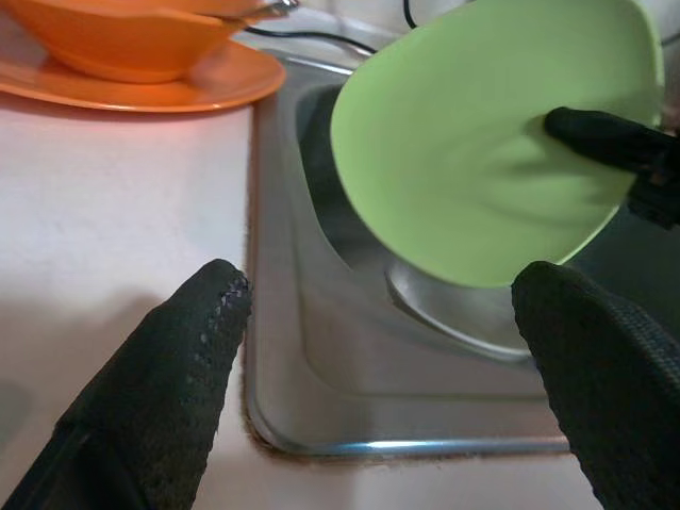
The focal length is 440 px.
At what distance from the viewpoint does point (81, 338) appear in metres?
0.14

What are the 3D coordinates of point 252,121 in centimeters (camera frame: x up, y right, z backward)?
(9.2, -6.1, -29.8)

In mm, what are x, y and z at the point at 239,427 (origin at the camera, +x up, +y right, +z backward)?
(-55, -32, -137)

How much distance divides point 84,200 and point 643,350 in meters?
0.21

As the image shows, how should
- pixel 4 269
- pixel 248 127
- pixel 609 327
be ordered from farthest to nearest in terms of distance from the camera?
1. pixel 248 127
2. pixel 4 269
3. pixel 609 327

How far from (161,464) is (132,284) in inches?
4.58

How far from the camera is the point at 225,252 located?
192 mm

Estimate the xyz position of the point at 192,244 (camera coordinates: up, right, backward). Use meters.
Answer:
(0.004, -0.065, -0.190)

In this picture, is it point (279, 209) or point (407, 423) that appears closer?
point (407, 423)

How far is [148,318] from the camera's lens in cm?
7.6

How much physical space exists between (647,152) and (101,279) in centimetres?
25.3

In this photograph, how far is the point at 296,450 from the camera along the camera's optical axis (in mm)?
137

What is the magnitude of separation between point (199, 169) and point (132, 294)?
0.10m

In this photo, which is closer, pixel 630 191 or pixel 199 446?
pixel 199 446

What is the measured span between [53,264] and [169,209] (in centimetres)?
5.6

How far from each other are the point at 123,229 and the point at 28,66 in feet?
0.49

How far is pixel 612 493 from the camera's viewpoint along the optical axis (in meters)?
0.07

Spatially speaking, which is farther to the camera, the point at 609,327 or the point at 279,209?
the point at 279,209

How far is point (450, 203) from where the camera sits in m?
0.26

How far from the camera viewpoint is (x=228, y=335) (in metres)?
0.08

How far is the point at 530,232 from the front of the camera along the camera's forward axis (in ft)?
0.76

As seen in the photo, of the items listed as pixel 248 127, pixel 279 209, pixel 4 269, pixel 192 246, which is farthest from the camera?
pixel 248 127

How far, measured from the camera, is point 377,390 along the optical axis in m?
0.16
